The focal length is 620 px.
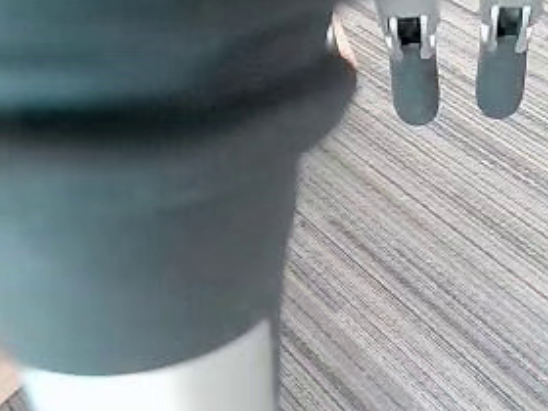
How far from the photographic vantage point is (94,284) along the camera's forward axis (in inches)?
2.54

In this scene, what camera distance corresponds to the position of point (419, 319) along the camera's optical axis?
2.135 feet

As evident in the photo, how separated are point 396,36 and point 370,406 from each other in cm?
52.8

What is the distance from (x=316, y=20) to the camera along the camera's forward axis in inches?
2.46

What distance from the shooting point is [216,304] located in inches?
2.71

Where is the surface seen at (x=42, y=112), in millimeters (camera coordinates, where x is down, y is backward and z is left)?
(-8, -58, 19)

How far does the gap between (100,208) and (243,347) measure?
2.4 centimetres

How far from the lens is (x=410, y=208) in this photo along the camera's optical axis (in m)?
0.72

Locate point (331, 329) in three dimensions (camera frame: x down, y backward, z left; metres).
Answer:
(0.140, -0.684, -0.064)

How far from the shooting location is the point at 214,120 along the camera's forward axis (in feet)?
0.20

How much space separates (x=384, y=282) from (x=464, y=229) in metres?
0.11

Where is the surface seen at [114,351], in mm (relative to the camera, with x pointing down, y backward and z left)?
(16, -68, 17)

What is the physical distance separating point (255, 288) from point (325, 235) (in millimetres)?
681

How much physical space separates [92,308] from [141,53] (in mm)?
26

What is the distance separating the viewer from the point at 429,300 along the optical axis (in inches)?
25.87

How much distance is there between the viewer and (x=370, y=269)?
70.4 centimetres

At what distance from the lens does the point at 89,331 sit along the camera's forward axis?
6.7 cm

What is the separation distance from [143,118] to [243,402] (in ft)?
0.12
